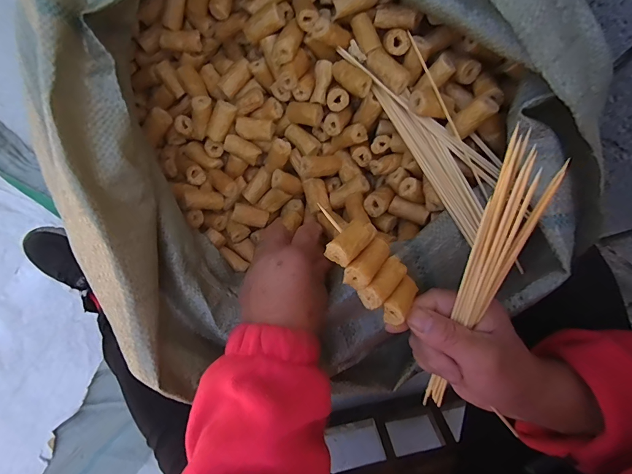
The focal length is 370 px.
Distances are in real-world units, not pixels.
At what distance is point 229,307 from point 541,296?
26.7 cm

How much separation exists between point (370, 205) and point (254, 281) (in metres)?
0.13

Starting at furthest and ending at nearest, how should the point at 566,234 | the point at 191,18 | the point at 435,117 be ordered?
the point at 191,18 → the point at 435,117 → the point at 566,234

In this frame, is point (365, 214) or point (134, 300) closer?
point (134, 300)

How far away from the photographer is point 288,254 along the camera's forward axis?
0.30 meters

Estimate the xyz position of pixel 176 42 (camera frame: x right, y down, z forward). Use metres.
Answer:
(-0.146, -0.204, 0.383)

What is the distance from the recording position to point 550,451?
0.978 ft

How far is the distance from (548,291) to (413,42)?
235 millimetres

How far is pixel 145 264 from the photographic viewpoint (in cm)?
28.6

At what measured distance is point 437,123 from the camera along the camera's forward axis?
1.100ft

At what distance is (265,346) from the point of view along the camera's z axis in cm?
25.2

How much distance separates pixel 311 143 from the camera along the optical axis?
0.37 metres

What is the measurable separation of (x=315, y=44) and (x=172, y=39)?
155 millimetres

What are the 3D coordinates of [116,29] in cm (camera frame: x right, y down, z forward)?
(-17.3, -18.0, 31.7)

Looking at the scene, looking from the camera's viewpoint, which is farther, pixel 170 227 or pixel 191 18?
pixel 191 18

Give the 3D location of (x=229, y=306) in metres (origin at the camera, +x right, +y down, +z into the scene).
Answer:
(-0.082, 0.066, 0.345)

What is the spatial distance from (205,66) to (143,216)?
0.20 meters

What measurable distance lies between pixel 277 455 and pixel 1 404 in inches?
29.79

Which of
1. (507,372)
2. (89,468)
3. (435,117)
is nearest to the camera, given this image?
(507,372)

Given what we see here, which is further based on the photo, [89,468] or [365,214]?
[89,468]

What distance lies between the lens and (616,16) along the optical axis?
34.8 centimetres

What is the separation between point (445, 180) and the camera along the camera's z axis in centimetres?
32.5

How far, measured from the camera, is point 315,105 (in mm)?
362
